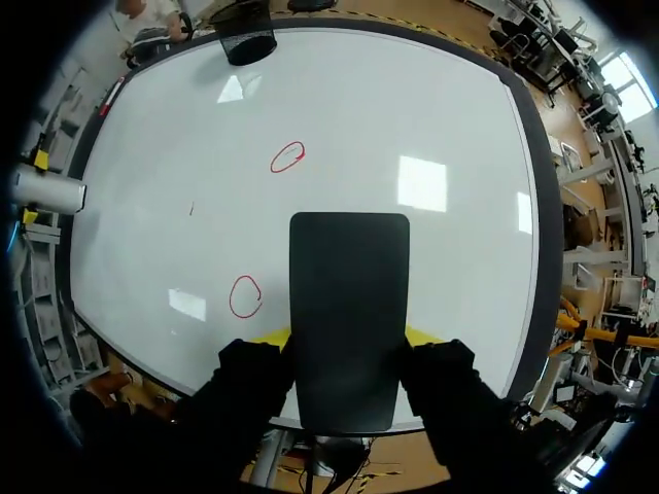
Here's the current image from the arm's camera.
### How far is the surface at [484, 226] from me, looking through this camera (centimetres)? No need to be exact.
21 centimetres

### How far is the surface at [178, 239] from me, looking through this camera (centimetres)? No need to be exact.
20 centimetres

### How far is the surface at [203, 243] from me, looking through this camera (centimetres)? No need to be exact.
20 centimetres

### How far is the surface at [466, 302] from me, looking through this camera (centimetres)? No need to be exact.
21 centimetres

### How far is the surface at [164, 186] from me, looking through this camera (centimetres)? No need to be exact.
20 centimetres

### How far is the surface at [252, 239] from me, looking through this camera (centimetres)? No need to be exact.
20 centimetres

